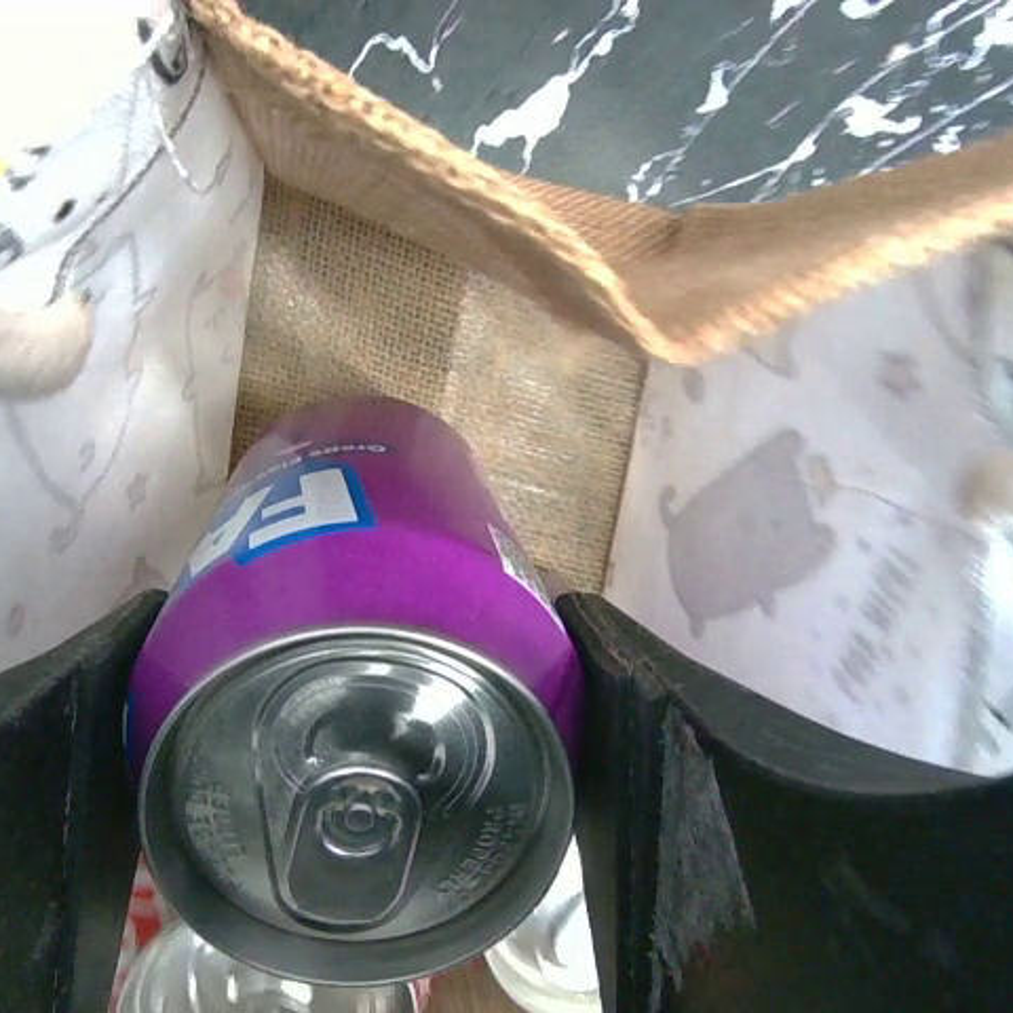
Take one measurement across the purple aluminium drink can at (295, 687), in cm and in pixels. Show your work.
True span ≈ 5.9 cm
Endpoints: (134, 676), (578, 707)
Span in pixels = sqrt((578 - 134)^2 + (707 - 676)^2) = 445 px
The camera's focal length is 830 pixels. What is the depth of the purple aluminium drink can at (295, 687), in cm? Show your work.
Depth = focal length * true span / span in pixels = 830 * 5.9 / 445 = 11.0 cm
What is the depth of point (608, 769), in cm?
11.6
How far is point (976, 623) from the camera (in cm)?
13.1
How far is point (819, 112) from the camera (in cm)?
23.6
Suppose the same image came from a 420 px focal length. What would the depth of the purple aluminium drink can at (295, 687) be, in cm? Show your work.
Depth = focal length * true span / span in pixels = 420 * 5.9 / 445 = 5.6 cm
